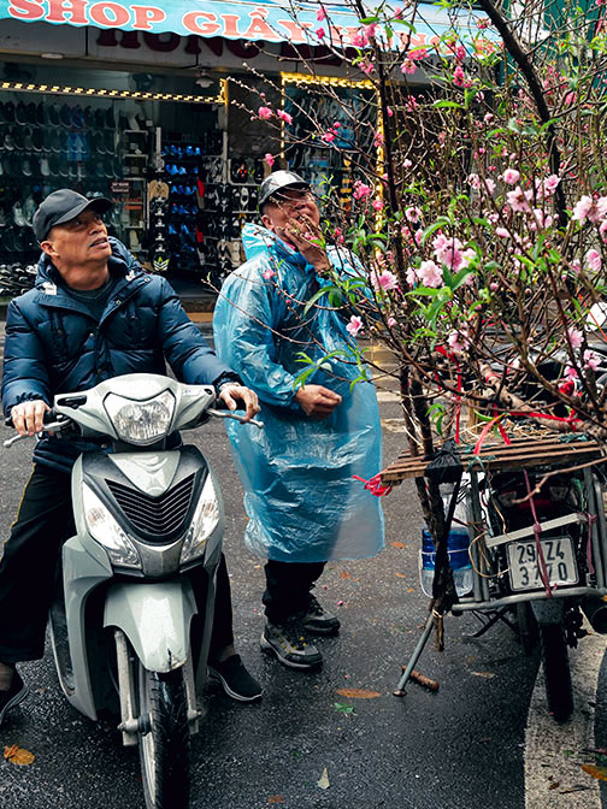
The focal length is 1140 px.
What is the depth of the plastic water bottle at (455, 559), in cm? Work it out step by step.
Edge pixels: (459, 524), (459, 600)
Physical span ≈ 26.9 cm
Apparent span = 600 - 524 = 76 px
Depth = focal length · physical span / apparent span = 1140 · 26.9 / 76 = 403.5 cm
